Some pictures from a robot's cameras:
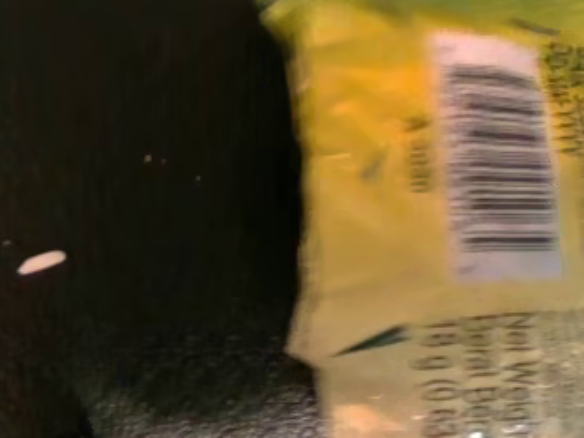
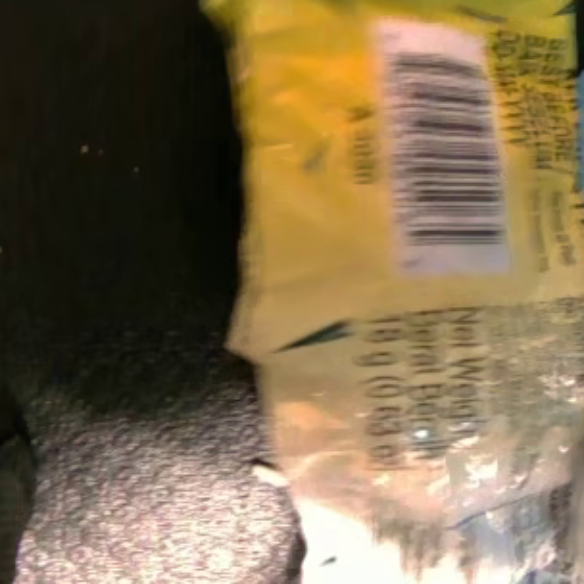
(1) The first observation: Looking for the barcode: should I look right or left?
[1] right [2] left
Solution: [1]
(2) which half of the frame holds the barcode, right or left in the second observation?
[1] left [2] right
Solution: [2]
